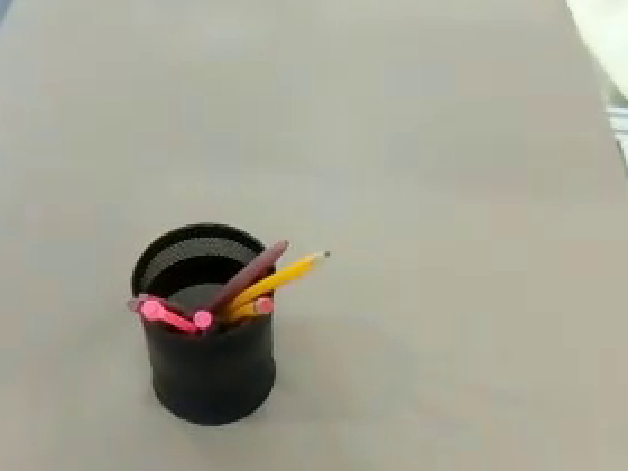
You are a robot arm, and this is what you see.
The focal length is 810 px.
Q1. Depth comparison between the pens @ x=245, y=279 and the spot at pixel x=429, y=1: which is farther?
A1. The spot at pixel x=429, y=1

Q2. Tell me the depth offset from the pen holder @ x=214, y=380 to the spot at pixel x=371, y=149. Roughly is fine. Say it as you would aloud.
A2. Two hundred fifteen millimetres

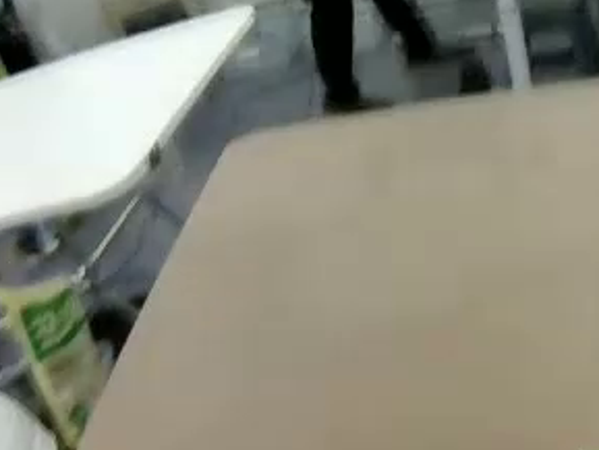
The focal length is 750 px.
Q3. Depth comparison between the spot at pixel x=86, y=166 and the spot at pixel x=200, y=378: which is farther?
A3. The spot at pixel x=86, y=166

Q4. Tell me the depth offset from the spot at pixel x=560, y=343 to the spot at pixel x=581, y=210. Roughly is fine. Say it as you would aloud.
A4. One hundred one millimetres

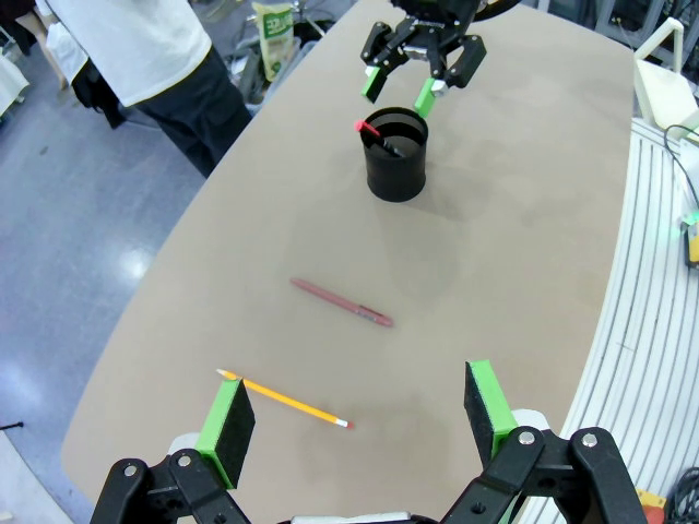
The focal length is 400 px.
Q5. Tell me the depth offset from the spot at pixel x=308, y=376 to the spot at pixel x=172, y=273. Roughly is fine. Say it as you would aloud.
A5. Seventy-five millimetres

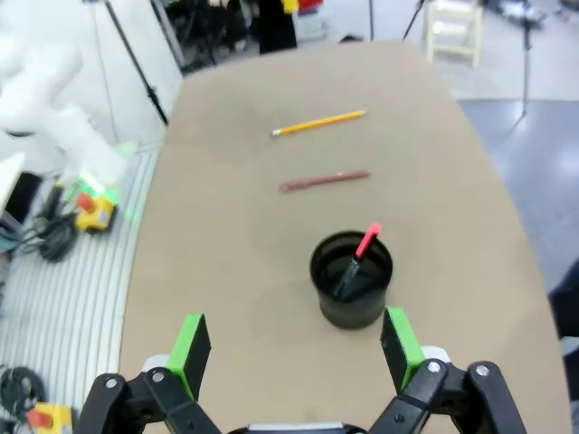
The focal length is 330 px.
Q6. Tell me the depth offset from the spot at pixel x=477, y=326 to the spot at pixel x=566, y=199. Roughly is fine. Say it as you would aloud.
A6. One thousand thirty-one millimetres

